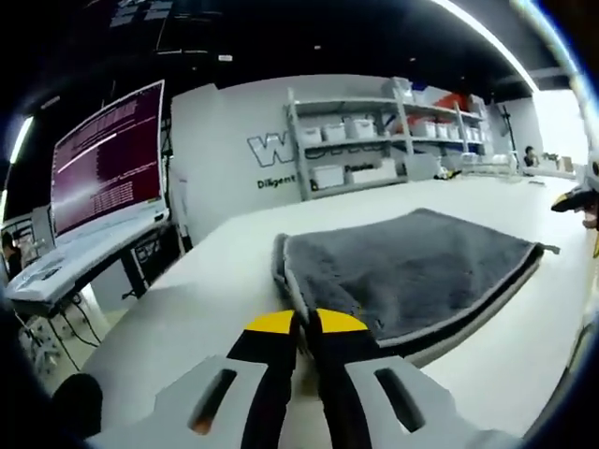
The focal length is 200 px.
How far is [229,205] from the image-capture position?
262.7 centimetres

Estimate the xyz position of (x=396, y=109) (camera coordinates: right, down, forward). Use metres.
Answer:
(1.525, -1.877, 2.627)

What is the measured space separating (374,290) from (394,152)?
3295 mm

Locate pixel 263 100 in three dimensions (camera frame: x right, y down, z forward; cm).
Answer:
(-59.7, -182.1, 249.0)

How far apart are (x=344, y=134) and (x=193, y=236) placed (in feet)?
8.084

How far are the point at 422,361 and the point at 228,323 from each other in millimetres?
190

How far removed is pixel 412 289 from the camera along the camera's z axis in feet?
0.570

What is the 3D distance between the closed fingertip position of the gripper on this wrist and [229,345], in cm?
9.7

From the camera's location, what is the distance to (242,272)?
319 millimetres

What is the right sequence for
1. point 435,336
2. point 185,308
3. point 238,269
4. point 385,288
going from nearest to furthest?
1. point 435,336
2. point 385,288
3. point 185,308
4. point 238,269

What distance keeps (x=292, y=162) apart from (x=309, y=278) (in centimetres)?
267.2

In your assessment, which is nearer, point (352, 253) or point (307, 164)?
point (352, 253)

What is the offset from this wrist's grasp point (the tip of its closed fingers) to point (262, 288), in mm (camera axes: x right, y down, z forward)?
(-54, 38, 134)

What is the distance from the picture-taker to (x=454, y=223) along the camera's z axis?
0.956 ft

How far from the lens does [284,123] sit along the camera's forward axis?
261.1 centimetres

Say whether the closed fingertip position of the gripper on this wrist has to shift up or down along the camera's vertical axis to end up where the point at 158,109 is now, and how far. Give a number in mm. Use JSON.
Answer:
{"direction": "up", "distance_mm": 239}

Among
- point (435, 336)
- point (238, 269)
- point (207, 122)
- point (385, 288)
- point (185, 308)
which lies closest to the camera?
point (435, 336)

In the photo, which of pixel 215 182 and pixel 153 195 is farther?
pixel 215 182

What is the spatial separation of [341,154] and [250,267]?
9.180ft

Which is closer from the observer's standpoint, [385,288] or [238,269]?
[385,288]

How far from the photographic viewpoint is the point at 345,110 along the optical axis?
259.3 centimetres

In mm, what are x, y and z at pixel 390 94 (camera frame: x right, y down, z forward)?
(1365, -2037, 2413)

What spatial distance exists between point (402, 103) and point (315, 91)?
1332 mm

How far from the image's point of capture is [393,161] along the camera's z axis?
254.3 cm

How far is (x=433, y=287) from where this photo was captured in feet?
0.539

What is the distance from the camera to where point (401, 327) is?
126 mm

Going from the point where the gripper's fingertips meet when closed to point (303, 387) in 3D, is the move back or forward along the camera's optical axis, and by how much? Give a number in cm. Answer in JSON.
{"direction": "back", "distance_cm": 2.4}
